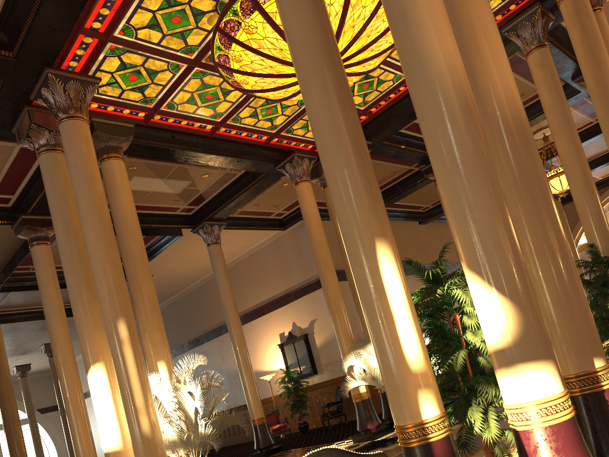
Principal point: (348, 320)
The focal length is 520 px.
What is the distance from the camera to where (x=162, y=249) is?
45.6ft

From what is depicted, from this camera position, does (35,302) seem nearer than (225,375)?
Yes

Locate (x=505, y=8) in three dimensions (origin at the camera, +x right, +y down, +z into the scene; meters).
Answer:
(2.44, -4.88, 8.08)

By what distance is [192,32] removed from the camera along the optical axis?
675 cm

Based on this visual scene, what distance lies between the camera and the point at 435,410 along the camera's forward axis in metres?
3.38

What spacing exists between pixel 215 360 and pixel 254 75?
1358cm

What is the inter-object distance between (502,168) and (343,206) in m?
1.16

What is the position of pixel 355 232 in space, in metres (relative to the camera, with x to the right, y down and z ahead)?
(0.06, -0.59, 3.50)

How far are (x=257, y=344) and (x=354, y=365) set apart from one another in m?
8.32

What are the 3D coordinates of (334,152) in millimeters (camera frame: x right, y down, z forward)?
(-90, -1155, 3556)

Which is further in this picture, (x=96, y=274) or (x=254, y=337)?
(x=254, y=337)

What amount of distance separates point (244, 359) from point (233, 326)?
84cm

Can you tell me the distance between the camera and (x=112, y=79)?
718 cm

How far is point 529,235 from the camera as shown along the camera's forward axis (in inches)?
140

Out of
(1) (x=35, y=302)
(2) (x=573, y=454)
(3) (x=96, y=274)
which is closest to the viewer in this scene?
(2) (x=573, y=454)

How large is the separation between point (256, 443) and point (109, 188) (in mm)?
6926

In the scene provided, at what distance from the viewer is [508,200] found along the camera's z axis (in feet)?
11.9

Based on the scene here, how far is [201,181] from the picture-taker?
11.2 m

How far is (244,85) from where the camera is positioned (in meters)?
7.77

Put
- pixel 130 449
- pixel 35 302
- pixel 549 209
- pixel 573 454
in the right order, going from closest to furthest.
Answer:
pixel 573 454 → pixel 549 209 → pixel 130 449 → pixel 35 302

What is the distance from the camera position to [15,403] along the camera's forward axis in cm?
1245

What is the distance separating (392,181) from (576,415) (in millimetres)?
12049

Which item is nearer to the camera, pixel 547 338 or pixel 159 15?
pixel 547 338
